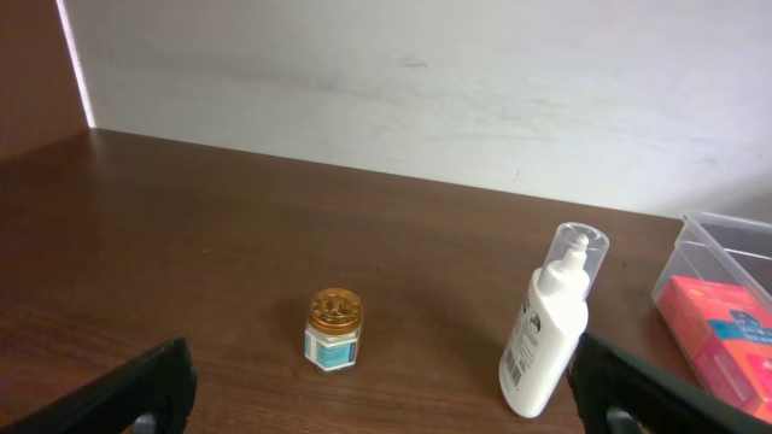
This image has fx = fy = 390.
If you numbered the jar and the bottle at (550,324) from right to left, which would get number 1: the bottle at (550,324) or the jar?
the bottle
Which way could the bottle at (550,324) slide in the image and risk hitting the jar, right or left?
left
